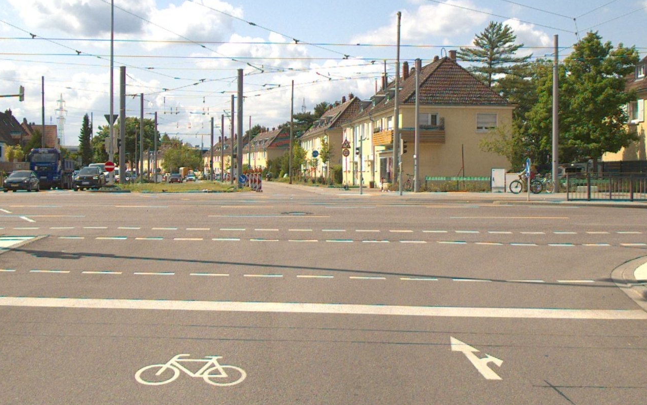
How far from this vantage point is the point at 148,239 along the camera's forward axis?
49.0 feet

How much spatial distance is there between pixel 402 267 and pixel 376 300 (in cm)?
272

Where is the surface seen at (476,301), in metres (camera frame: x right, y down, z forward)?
(1.75, 1.08, 9.45)

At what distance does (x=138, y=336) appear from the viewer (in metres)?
7.14

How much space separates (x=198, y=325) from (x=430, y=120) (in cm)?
5703

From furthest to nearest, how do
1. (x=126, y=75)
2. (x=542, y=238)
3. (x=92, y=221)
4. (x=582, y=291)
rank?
(x=126, y=75), (x=92, y=221), (x=542, y=238), (x=582, y=291)

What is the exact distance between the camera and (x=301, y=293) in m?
9.56

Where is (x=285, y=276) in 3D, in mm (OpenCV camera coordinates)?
(-506, 926, 10845)

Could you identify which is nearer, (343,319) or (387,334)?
(387,334)

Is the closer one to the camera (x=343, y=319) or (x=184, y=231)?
(x=343, y=319)

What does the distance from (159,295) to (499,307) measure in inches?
148

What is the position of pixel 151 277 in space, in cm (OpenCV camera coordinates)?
(-221, 92, 1053)

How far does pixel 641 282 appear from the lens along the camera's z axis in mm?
10880

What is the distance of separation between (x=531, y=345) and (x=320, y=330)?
6.19 ft

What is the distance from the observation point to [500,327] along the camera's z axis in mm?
8011

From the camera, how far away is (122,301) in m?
8.73

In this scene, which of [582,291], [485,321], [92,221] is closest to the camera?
[485,321]

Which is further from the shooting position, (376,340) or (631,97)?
(631,97)

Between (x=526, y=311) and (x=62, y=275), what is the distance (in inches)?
227

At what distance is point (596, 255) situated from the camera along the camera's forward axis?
13.8 meters

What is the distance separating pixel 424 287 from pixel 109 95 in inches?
1625

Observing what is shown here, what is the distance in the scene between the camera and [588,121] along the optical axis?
48419 millimetres

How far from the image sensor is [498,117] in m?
64.0
